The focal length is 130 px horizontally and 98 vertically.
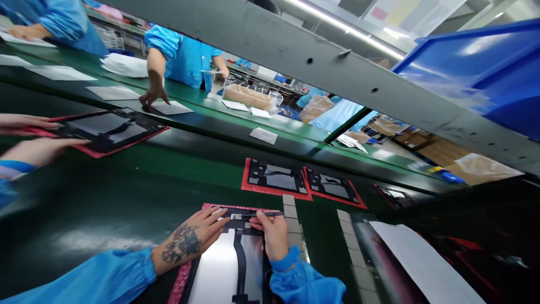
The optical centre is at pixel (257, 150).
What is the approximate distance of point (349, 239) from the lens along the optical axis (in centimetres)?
43.0

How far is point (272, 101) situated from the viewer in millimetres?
1350

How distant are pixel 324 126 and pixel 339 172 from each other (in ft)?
3.20

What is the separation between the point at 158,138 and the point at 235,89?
1278mm

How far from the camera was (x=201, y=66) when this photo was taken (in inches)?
40.64

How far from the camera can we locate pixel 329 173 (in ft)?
2.41

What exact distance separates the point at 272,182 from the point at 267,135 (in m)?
0.43

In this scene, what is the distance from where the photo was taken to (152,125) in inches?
21.87

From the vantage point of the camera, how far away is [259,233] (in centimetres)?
34.7

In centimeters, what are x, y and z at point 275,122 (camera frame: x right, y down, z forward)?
(15.3, -31.7, 111.0)

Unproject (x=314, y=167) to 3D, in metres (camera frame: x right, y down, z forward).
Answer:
(0.319, 0.120, 0.732)

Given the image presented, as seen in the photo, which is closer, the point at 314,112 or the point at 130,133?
the point at 130,133

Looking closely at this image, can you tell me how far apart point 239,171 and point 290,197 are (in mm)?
227

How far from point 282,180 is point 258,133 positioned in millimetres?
408

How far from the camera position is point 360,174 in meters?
0.93

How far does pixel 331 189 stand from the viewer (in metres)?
0.62

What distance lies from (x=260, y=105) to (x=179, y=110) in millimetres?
750

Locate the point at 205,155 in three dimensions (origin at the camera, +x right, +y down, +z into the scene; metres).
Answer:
(-0.202, 0.022, 0.509)

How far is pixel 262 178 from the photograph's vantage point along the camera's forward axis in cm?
51.2
